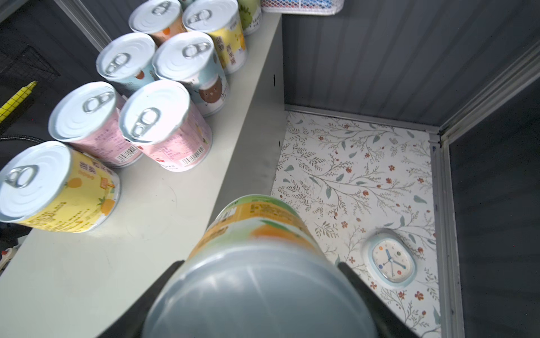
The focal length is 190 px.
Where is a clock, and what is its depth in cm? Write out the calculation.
Position in the image: (389, 259)
Edge pixels: (369, 272), (408, 249)
Span in pixels = √((408 - 369)² + (272 - 249)²) = 45 px
True span ≈ 10.1 cm
Depth = focal length × true span / span in pixels = 190 × 10.1 / 45 = 42.6 cm
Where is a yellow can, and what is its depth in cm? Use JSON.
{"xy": [211, 17], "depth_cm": 24.4}
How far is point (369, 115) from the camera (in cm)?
64.3
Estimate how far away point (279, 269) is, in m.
0.06
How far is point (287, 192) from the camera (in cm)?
56.0
